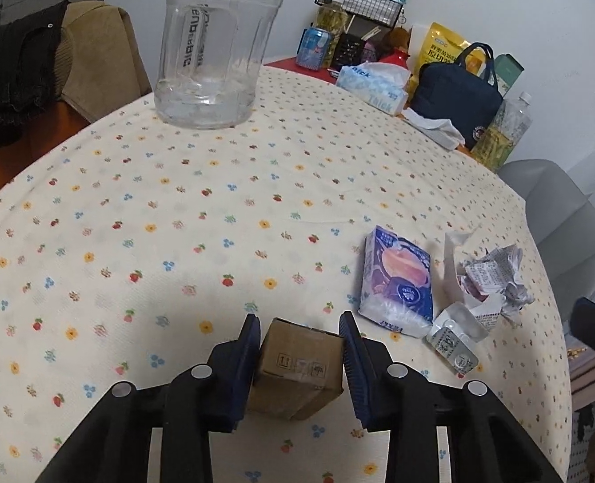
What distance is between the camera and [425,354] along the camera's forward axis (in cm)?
16.2

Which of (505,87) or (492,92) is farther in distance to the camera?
(505,87)

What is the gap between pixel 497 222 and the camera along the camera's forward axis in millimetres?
348

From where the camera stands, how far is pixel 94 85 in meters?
0.298

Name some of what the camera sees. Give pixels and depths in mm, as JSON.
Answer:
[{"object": "table", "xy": [191, 216], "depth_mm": 182}, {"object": "box", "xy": [298, 373], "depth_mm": 88}]

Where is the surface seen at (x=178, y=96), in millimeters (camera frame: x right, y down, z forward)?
(-123, -152, 236)

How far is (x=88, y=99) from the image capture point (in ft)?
0.982

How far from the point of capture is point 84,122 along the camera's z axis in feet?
1.042

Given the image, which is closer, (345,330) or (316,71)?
(345,330)

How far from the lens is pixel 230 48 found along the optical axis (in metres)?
0.214

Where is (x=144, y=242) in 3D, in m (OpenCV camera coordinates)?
(-0.099, 0.000, 0.157)

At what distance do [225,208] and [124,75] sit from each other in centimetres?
37.4

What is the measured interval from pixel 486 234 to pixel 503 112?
1.278ft

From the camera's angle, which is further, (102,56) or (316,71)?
(316,71)

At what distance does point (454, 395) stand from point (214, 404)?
74 mm

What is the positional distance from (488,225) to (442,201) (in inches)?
3.75

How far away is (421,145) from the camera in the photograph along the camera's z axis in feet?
1.409

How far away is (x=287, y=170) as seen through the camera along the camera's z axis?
0.250m
